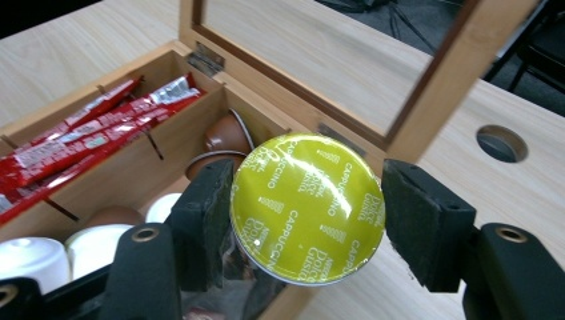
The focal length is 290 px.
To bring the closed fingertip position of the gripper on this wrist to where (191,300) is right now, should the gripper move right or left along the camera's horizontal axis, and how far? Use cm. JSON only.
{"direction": "left", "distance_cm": 5.8}

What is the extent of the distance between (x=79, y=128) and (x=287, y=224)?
0.19 metres

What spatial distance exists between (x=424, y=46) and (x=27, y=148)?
5.242 feet

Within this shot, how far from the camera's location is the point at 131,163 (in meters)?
0.20

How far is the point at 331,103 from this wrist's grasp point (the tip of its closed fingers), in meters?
0.10

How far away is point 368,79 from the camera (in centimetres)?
34.7

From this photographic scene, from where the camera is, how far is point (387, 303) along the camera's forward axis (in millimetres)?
210

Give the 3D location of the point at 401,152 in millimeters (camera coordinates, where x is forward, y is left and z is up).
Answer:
(170, -71, 4)

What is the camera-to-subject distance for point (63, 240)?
19.3 cm

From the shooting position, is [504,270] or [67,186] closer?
[504,270]

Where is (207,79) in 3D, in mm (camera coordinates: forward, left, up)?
(240, 62, 67)

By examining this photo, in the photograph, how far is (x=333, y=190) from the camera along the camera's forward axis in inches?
3.30

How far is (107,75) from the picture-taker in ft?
0.77

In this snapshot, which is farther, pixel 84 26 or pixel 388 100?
pixel 84 26

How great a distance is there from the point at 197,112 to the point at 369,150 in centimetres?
13.0

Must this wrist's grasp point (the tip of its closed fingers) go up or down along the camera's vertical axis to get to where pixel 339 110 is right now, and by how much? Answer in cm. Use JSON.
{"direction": "up", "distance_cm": 4.0}

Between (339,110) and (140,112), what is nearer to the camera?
(339,110)

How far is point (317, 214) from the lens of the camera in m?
0.08

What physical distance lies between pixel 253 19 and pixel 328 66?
0.462 ft

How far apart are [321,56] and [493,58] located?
26.0 centimetres

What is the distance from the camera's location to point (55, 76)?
34.1 centimetres

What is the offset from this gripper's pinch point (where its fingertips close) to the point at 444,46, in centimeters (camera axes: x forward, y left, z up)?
(2.5, -6.9, 6.1)

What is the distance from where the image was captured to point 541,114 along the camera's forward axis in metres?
0.32

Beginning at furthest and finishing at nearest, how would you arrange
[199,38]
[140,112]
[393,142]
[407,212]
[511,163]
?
[511,163] > [199,38] > [140,112] > [393,142] > [407,212]

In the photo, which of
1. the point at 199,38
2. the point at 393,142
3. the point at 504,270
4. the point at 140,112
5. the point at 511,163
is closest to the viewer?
the point at 504,270

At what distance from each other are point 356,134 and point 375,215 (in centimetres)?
10.8

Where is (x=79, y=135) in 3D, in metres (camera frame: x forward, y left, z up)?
(0.195, 0.137, 0.017)
